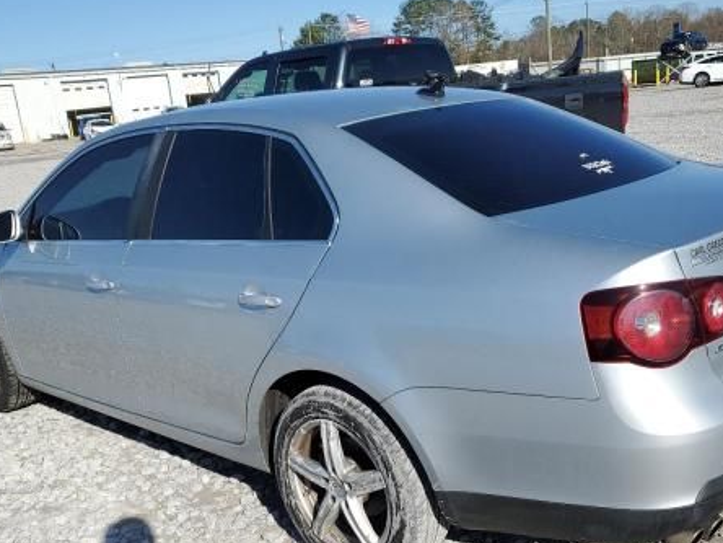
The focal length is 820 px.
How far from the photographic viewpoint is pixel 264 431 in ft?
10.2

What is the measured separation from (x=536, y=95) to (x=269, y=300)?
6.78 metres

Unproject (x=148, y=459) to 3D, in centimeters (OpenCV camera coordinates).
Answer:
(-108, 95, 413)

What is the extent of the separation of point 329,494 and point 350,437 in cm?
27

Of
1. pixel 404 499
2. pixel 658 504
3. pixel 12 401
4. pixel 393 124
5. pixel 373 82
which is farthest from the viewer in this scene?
pixel 373 82

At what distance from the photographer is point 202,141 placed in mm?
3445

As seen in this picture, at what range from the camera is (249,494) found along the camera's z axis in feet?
12.0

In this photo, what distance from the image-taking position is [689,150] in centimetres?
1379

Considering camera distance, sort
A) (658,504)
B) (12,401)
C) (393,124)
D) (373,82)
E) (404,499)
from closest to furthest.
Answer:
(658,504) → (404,499) → (393,124) → (12,401) → (373,82)

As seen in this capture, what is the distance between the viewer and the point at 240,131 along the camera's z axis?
3.31 metres

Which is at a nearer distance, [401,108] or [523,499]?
[523,499]

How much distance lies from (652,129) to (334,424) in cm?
1821

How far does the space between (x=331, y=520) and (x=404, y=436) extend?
0.55 meters

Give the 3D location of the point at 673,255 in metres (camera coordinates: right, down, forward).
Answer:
(0.83, -0.04, 2.18)

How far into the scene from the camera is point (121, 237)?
367 cm

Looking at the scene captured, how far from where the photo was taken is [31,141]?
190ft

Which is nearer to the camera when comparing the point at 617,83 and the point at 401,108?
the point at 401,108

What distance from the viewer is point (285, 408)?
2976mm

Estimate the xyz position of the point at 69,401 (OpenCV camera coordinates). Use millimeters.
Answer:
(-1644, 733, 4611)

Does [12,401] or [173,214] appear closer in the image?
[173,214]

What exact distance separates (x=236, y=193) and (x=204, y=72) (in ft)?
210

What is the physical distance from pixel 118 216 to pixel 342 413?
163 centimetres

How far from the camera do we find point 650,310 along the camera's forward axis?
2.14m
